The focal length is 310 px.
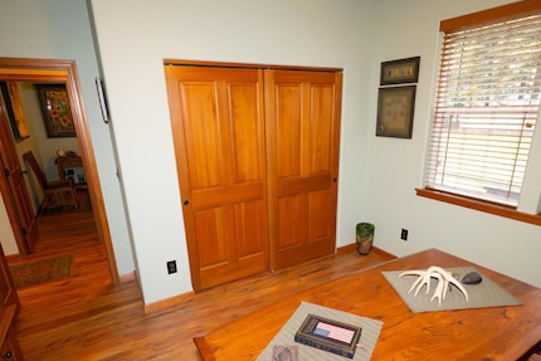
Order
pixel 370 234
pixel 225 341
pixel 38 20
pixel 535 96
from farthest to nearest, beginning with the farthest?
pixel 370 234
pixel 38 20
pixel 535 96
pixel 225 341

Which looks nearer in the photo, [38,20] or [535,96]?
[535,96]

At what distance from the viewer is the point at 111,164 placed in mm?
2907

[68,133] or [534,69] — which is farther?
[68,133]

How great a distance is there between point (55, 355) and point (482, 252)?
3.33 metres

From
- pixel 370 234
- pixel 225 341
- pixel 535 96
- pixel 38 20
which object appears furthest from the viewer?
pixel 370 234

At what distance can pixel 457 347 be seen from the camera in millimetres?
1034

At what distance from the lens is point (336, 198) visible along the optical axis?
3.34 m

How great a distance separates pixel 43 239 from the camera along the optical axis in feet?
13.6

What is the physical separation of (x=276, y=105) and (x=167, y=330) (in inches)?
82.4

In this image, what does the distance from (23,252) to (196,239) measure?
2420 millimetres

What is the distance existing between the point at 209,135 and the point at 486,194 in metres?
2.33

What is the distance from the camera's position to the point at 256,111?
9.08 feet

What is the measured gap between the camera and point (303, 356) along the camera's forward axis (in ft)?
3.31

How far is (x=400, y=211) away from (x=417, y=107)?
1025 mm

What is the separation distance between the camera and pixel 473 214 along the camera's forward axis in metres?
2.45

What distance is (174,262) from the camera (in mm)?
2605

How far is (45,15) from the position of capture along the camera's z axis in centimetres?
257

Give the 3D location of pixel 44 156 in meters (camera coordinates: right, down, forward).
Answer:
(-4.19, -0.39, 5.97)

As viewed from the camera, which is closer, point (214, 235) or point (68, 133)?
point (214, 235)

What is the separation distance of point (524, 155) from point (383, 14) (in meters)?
1.83

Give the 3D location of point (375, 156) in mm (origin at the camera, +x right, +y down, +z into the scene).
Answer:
(1155, -237, 3309)

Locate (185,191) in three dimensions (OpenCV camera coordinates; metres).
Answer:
(-0.69, 0.11, 2.57)
